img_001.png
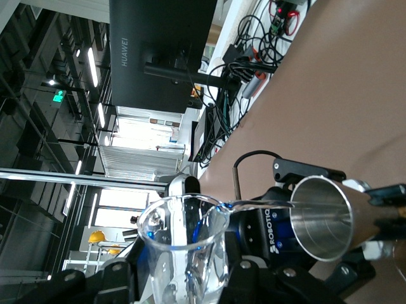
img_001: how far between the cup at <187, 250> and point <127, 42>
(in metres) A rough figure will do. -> 0.85
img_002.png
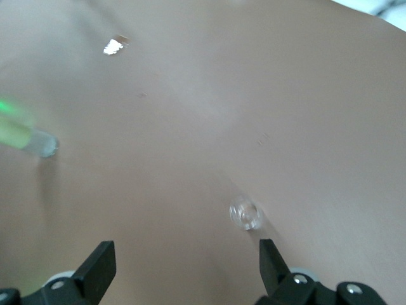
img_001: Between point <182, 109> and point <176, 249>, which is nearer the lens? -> point <176, 249>
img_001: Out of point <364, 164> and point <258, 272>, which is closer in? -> point <258, 272>
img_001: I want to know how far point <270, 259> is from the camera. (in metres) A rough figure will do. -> 0.24
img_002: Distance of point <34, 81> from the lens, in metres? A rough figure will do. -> 0.95
